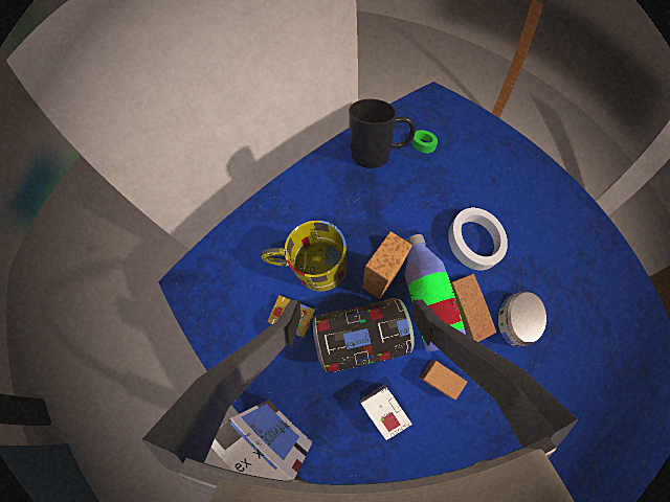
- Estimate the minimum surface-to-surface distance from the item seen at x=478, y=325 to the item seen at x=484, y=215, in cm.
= 1.5
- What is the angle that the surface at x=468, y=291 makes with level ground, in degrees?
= 0
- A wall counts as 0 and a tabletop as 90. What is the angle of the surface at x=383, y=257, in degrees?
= 90
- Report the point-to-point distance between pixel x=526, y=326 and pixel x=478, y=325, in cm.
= 7.9
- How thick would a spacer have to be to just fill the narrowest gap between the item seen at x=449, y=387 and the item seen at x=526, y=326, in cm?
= 9.3
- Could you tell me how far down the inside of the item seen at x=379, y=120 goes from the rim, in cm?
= 10.5
